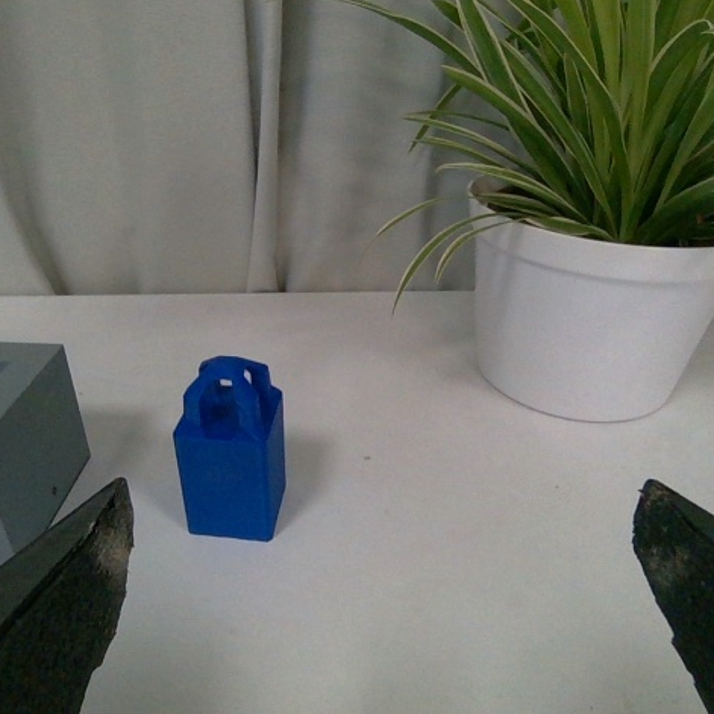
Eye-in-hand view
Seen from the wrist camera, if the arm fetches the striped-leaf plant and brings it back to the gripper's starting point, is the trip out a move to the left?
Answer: no
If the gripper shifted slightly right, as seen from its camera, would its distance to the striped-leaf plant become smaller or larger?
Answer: smaller
